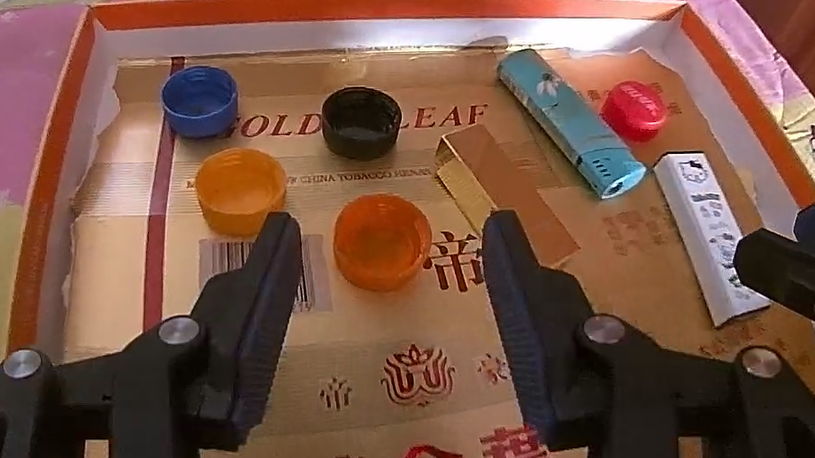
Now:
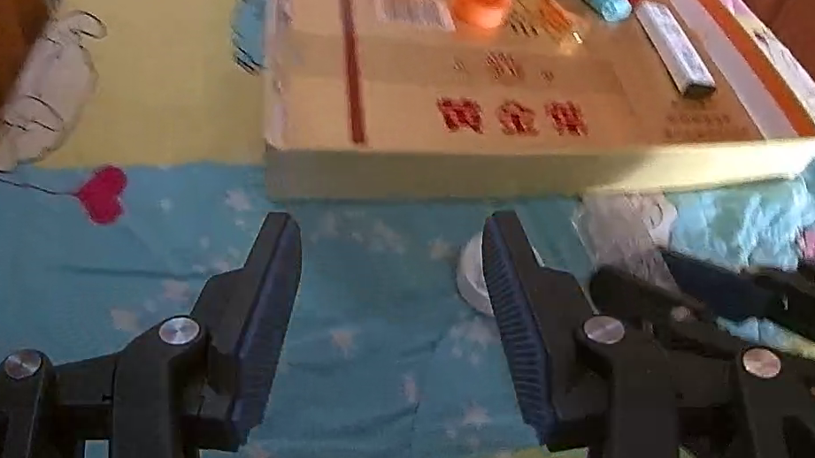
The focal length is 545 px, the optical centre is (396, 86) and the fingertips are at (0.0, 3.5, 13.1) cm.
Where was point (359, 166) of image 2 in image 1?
out of view
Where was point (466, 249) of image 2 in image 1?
out of view
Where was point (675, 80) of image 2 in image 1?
[710, 309]
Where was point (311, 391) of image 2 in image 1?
out of view
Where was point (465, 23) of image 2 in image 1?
[354, 285]
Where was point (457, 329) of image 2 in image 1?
out of view
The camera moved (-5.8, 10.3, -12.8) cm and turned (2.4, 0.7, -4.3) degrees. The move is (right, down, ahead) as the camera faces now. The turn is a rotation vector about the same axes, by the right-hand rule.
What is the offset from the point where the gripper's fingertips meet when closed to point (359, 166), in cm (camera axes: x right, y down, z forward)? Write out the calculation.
Same point in image 1: out of view, so can't triangulate
Estimated depth ≈ 18.4 cm
Right of the camera = (x - centre x) * depth / focal length = (359 - 396) * 18.4 / 545 = -1.2 cm
Down from the camera = (y - centre y) * depth / focal length = (166 - 86) * 18.4 / 545 = 2.7 cm
Offset = (right, down, depth) - fingertips = (-1.2, 2.7, 18.4) - (0.0, 3.5, 13.1) = (-1.2, -0.8, 5.3) cm
Is that point where the fingertips would close? no
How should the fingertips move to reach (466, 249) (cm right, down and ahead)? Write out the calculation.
Same point in image 1: out of view, so can't triangulate
Estimated depth ≈ 18.4 cm
Right of the camera ≈ 2.5 cm
Down from the camera ≈ 5.7 cm
Offset = (right, down, depth) - fingertips = (2.5, 5.7, 18.4) - (0.0, 3.5, 13.1) = (2.5, 2.2, 5.3) cm
Is that point where the fingertips would close? no
